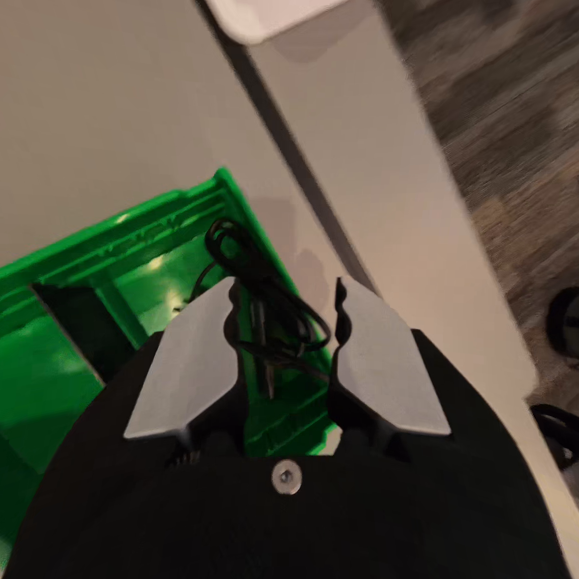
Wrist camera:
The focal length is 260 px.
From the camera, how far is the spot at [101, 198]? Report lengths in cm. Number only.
24.6
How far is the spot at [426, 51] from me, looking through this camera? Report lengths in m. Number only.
1.114
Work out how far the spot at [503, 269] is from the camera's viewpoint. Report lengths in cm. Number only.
125.3
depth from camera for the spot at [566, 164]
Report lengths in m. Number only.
1.312
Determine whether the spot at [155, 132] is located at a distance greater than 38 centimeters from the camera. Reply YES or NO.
NO
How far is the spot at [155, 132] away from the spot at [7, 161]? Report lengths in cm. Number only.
12.4
